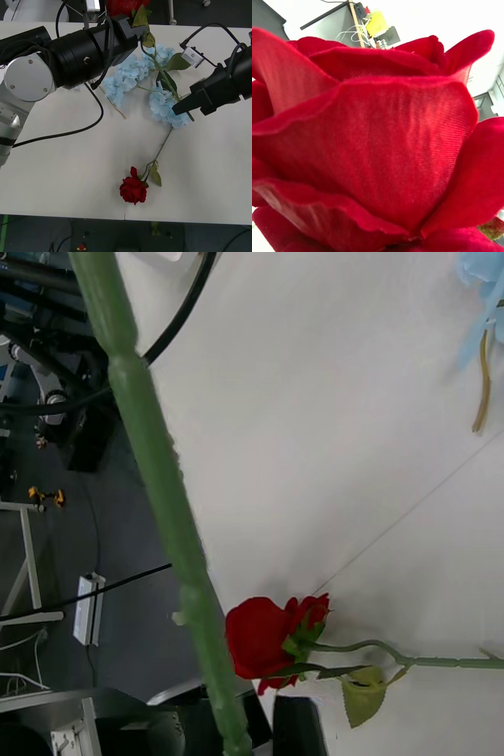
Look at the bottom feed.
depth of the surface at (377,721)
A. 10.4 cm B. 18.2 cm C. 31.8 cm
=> C.
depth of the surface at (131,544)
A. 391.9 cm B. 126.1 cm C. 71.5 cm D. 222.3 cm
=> D.
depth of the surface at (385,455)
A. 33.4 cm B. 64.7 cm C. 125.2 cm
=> A.
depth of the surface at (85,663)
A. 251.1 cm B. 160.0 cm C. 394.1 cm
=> A.
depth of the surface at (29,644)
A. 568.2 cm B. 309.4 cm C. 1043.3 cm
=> B.
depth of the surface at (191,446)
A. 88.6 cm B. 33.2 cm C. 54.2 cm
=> C.
